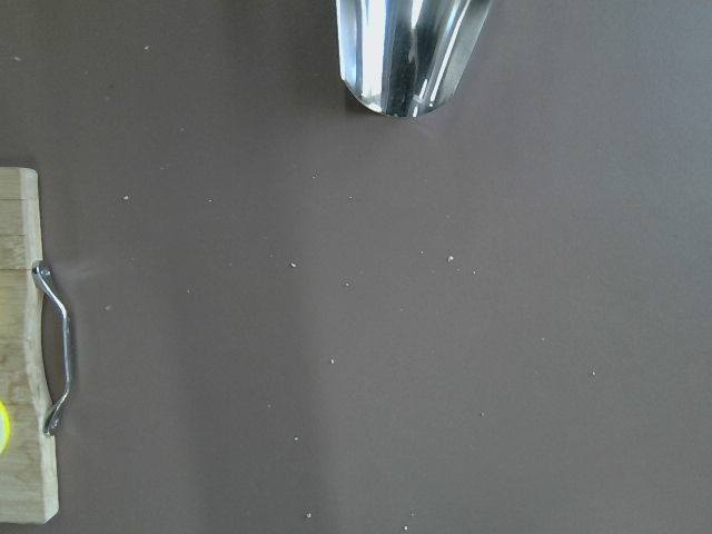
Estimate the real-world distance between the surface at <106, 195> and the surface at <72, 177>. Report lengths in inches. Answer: Measured point to point, the surface at <106, 195> and the surface at <72, 177> are 1.0 inches apart.
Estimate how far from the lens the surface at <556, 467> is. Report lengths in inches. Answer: The estimated depth of the surface at <556, 467> from the camera is 13.7 inches.
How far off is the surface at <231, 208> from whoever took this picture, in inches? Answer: The camera is separated from the surface at <231, 208> by 13.3 inches.
